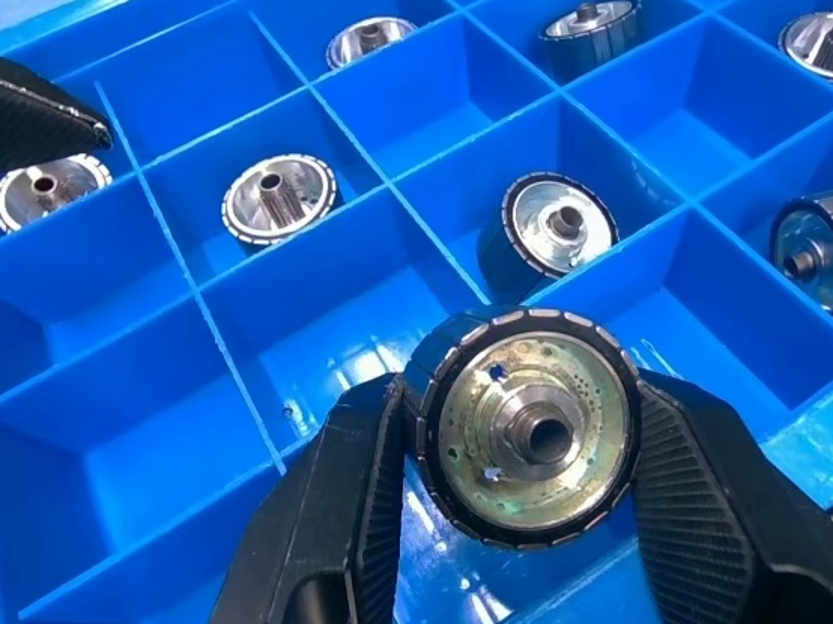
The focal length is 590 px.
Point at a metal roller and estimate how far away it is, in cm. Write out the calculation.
Location: (522, 403)
Endpoints: (522, 308), (522, 548)
Span in pixels = 548 − 308 = 240 px
Physical span ≈ 3.5 cm
Depth = focal length × physical span / span in pixels = 590 × 3.5 / 240 = 8.6 cm
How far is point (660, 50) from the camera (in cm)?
18.3
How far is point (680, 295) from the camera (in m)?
0.170
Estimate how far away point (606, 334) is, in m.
0.088
